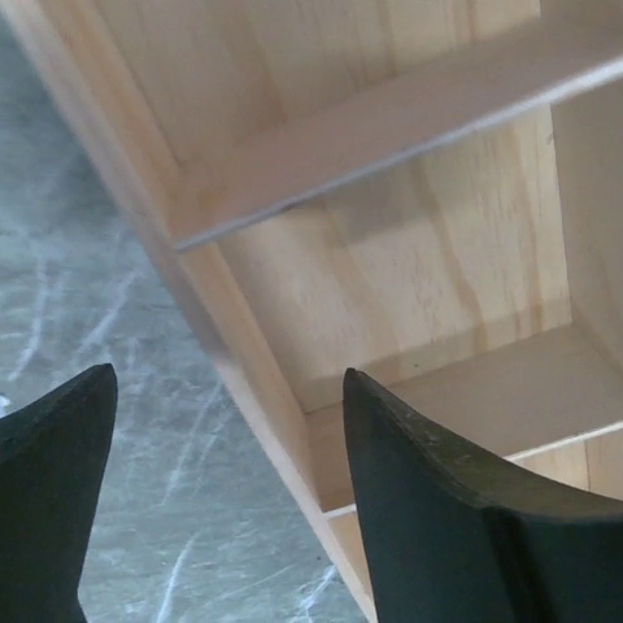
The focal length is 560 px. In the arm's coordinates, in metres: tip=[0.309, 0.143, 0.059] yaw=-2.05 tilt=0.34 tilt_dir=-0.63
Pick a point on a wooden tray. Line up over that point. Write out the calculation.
Wooden tray: at (457, 195)
Going straight down, the gripper lands at: (228, 380)
Offset right in the image ≈ 0.072 m
Offset up in the image ≈ 0.034 m
Image right, in the arm's axes = (cos(yaw), sin(yaw)) = (cos(-2.05), sin(-2.05)) = (-0.461, -0.887)
Image up, in the arm's axes = (-sin(yaw), cos(yaw)) = (0.887, -0.461)
Move = offset right · image right + offset up · image up = 0.072 · (-0.461, -0.887) + 0.034 · (0.887, -0.461) = (-0.003, -0.080) m
New position = tip + move = (0.309, 0.143) + (-0.003, -0.080) = (0.306, 0.063) m
Distance to move = √((-0.003)² + (-0.080)²) = 0.080 m
Lined up before moving (within 0.02 m)? 0.080 ≥ 0.02, so no
